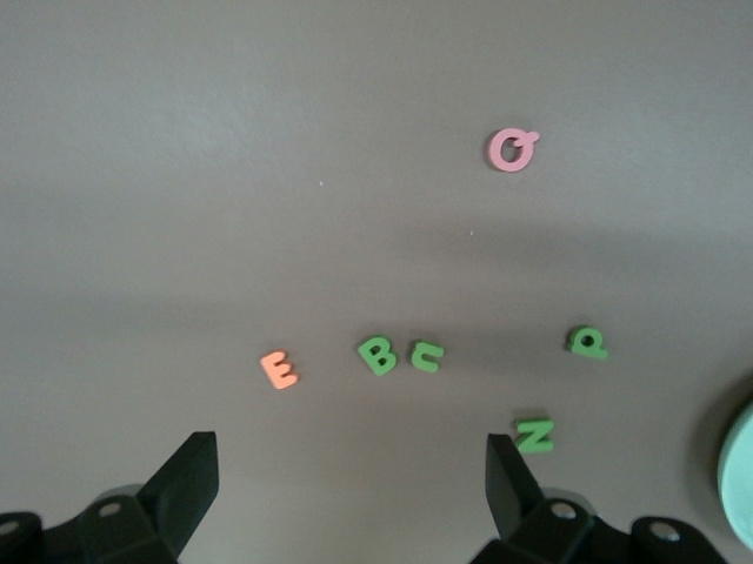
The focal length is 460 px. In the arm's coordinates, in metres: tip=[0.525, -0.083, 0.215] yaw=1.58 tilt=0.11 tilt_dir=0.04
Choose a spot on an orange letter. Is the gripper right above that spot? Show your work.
Orange letter: at (280, 375)
Where the gripper would land: (367, 309)
Offset right in the image ≈ -0.076 m
Offset up in the image ≈ -0.055 m
Image right, in the arm's axes = (cos(yaw), sin(yaw)) = (cos(1.58), sin(1.58)) = (-0.009, 1.000)
Image up, in the arm's axes = (-sin(yaw), cos(yaw)) = (-1.000, -0.009)
Move = offset right × image right + offset up × image up = -0.076 × (-0.009, 1.000) + (-0.055) × (-1.000, -0.009) = (0.056, -0.076) m
Goal = tip + move = (0.525, -0.083) + (0.056, -0.076) = (0.581, -0.159) m
Length of the move = √(0.056² + (-0.076)²) = 0.094 m
Lined up (within 0.02 m)? 0.094 ≥ 0.02, so no
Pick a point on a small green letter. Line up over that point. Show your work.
Small green letter: at (380, 358)
Where the gripper would land: (367, 309)
Offset right in the image ≈ 0.011 m
Offset up in the image ≈ -0.044 m
Image right, in the arm's axes = (cos(yaw), sin(yaw)) = (cos(1.58), sin(1.58)) = (-0.009, 1.000)
Image up, in the arm's axes = (-sin(yaw), cos(yaw)) = (-1.000, -0.009)
Move = offset right × image right + offset up × image up = 0.011 × (-0.009, 1.000) + (-0.044) × (-1.000, -0.009) = (0.044, 0.011) m
Goal = tip + move = (0.525, -0.083) + (0.044, 0.011) = (0.569, -0.072) m
Length of the move = √(0.044² + 0.011²) = 0.045 m
Already lined up (within 0.02 m)? 0.045 ≥ 0.02, so no
